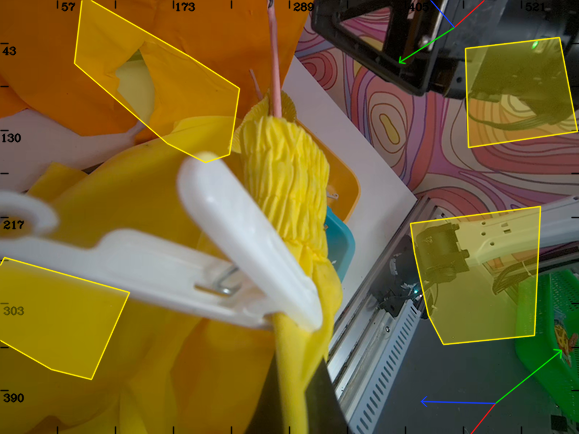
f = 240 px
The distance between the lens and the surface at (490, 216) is 25 in.
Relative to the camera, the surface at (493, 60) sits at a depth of 6 in.
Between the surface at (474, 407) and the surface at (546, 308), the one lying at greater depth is the surface at (546, 308).
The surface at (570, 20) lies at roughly 6 in from the camera.
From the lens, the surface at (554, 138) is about 20 in away.
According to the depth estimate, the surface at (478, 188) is 25 in from the camera.
